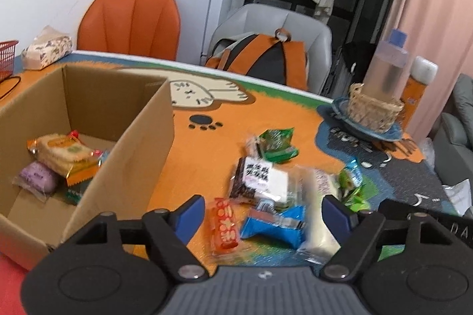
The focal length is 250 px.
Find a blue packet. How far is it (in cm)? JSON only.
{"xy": [283, 226], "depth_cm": 21.8}
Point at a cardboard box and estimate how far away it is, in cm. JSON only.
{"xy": [121, 111], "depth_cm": 25.3}
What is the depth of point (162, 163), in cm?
23.7
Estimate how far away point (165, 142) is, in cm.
23.9
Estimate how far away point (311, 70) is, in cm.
83.6
